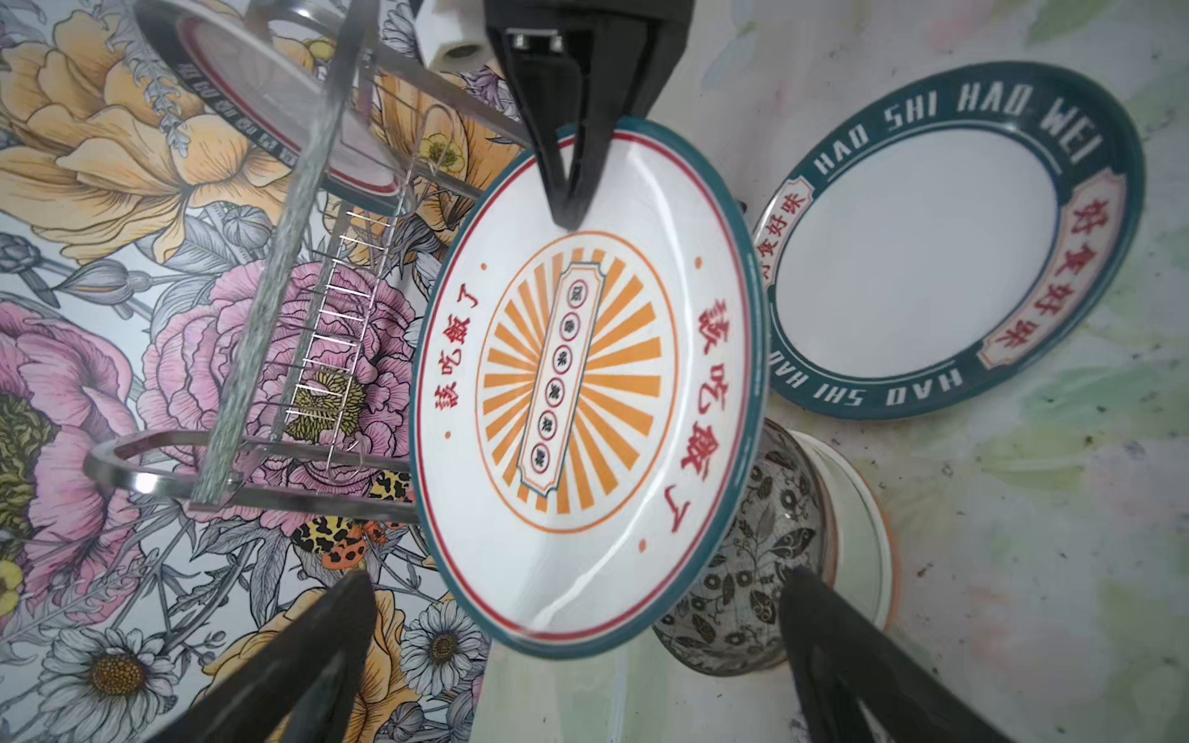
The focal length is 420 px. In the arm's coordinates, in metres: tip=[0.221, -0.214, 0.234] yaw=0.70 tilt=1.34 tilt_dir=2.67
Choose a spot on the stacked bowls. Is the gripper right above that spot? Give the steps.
Stacked bowls: at (765, 565)
Going straight down, the gripper lands at: (987, 641)
Error right in the picture ≈ -0.065 m
Error up in the picture ≈ 0.036 m
Picture right, in the arm's axes = (cos(yaw), sin(yaw)) = (cos(0.70), sin(0.70)) = (0.765, 0.644)
Picture up, in the arm's axes = (-sin(yaw), cos(yaw)) = (-0.644, 0.765)
Move = error right × picture right + error up × picture up = -0.065 × (0.765, 0.644) + 0.036 × (-0.644, 0.765) = (-0.073, -0.014) m
New position = tip + move = (0.221, -0.214) + (-0.073, -0.014) = (0.148, -0.228) m
Distance to move = √((-0.073)² + (-0.014)²) = 0.074 m
Lined up (within 0.02 m)? 0.074 ≥ 0.02, so no
